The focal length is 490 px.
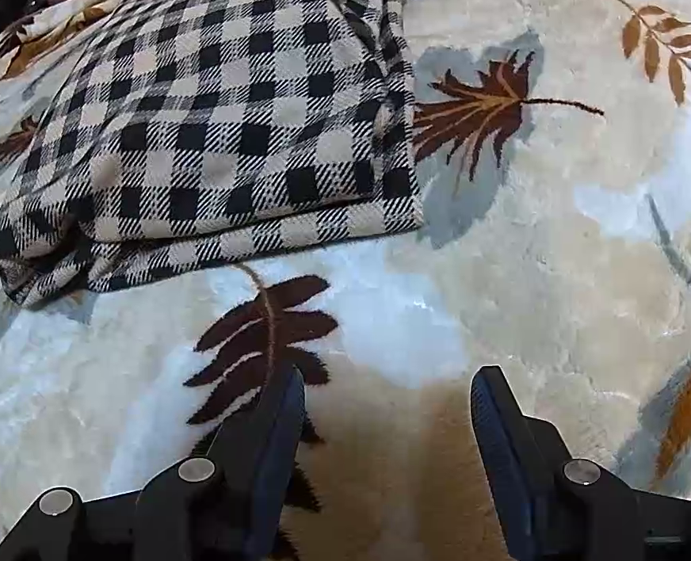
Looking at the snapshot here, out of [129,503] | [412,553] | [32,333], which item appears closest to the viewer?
[129,503]

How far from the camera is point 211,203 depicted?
0.189 meters

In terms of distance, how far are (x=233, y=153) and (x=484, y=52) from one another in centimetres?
16.2

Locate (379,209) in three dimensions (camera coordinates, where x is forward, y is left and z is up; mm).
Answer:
(184, -13, 27)

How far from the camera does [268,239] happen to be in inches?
7.53

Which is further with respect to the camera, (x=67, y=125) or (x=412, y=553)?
(x=67, y=125)

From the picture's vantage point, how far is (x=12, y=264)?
192 mm

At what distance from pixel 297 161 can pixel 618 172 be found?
0.130m

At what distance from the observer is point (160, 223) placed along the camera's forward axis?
0.620 feet

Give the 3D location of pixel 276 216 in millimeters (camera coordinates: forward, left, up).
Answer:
(187, 27, 24)

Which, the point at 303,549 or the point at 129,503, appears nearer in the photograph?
the point at 129,503

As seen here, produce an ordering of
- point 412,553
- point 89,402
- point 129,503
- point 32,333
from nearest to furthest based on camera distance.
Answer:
point 129,503 < point 412,553 < point 89,402 < point 32,333

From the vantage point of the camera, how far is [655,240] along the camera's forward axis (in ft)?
0.498

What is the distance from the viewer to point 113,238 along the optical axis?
0.195 metres

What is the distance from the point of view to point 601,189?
0.172 m

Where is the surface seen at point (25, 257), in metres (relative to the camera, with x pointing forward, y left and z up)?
(0.191, 0.149, 0.008)

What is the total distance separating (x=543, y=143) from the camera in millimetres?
196

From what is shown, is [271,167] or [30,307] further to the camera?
[30,307]

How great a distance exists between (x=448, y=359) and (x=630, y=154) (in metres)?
0.121

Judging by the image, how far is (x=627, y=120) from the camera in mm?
190

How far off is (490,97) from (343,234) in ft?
0.365

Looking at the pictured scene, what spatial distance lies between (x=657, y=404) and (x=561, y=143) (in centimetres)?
12.2

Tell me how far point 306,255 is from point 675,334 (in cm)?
14.1
